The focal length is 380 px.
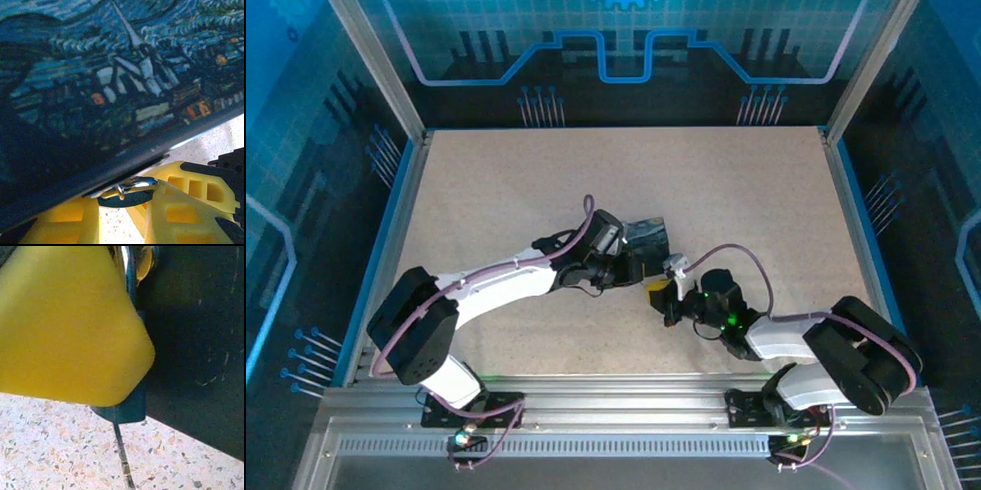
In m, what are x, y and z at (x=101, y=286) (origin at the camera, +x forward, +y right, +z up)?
(0.062, -0.003, 0.013)

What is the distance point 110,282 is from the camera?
63mm

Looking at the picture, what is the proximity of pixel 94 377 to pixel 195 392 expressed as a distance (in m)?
0.034

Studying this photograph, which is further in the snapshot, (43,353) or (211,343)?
(211,343)

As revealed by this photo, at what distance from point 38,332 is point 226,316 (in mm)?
41

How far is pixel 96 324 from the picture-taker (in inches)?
2.52

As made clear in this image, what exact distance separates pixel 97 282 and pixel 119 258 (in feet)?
0.083

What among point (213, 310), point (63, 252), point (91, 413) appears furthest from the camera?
point (91, 413)

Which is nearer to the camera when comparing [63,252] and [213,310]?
[63,252]

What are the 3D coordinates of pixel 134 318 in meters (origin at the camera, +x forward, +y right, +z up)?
(0.069, 0.002, 0.009)

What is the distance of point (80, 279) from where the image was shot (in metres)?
0.059

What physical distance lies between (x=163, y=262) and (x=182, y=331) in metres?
0.016

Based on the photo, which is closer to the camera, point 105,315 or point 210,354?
point 105,315

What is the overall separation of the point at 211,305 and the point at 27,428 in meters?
0.178

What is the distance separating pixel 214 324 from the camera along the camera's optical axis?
8.1 cm

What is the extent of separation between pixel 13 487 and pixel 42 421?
0.140 ft

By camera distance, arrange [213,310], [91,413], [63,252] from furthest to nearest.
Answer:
[91,413]
[213,310]
[63,252]

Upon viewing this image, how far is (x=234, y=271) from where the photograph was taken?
0.241 ft

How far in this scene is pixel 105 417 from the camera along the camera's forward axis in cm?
8.5

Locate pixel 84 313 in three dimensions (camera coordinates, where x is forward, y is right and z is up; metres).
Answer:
(0.062, -0.006, 0.009)

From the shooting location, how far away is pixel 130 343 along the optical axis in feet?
0.233

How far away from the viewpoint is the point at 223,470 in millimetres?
169

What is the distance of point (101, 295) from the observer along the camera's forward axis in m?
0.062
